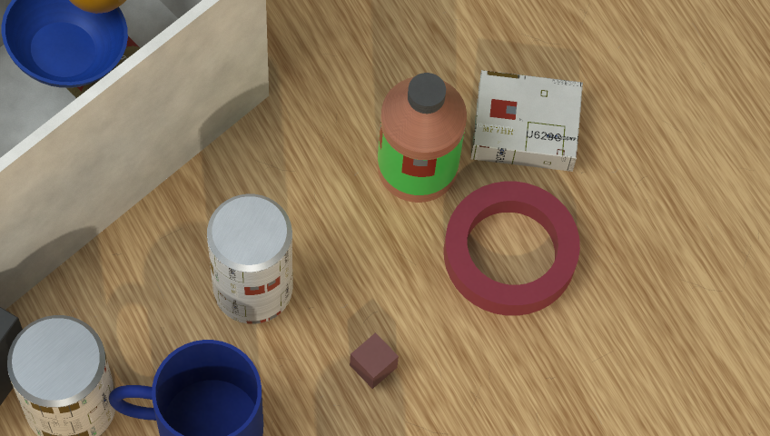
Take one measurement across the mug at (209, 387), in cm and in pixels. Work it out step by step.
True span ≈ 11.1 cm
Endpoints: (117, 387), (261, 387)
Span in pixels = 261 - 117 = 144 px
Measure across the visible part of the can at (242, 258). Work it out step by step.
True span ≈ 6.4 cm
Endpoints: (210, 258), (291, 258)
Span in pixels = 291 - 210 = 81 px
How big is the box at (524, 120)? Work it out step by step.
True span ≈ 8.8 cm
Endpoints: (476, 114), (578, 127)
Span in pixels = sqrt((578 - 476)^2 + (127 - 114)^2) = 103 px
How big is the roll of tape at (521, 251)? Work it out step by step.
True span ≈ 11.1 cm
Endpoints: (447, 227), (574, 269)
Span in pixels = sqrt((574 - 447)^2 + (269 - 227)^2) = 134 px
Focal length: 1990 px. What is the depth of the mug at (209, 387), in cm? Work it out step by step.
Depth = focal length * true span / span in pixels = 1990 * 11.1 / 144 = 153.4 cm
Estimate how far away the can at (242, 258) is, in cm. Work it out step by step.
Depth = focal length * true span / span in pixels = 1990 * 6.4 / 81 = 157.2 cm
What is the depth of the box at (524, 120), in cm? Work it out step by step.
Depth = focal length * true span / span in pixels = 1990 * 8.8 / 103 = 170.0 cm
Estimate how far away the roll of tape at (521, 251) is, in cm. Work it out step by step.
Depth = focal length * true span / span in pixels = 1990 * 11.1 / 134 = 164.8 cm
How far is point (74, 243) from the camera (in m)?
1.65
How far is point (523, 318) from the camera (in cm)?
165.4
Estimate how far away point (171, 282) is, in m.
1.66
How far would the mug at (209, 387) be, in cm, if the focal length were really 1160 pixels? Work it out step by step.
Depth = focal length * true span / span in pixels = 1160 * 11.1 / 144 = 89.4 cm
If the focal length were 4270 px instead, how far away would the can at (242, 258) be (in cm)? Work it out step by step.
Depth = focal length * true span / span in pixels = 4270 * 6.4 / 81 = 337.4 cm
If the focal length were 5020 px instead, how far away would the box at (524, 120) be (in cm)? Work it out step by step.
Depth = focal length * true span / span in pixels = 5020 * 8.8 / 103 = 428.9 cm
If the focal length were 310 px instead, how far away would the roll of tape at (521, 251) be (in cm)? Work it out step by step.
Depth = focal length * true span / span in pixels = 310 * 11.1 / 134 = 25.7 cm
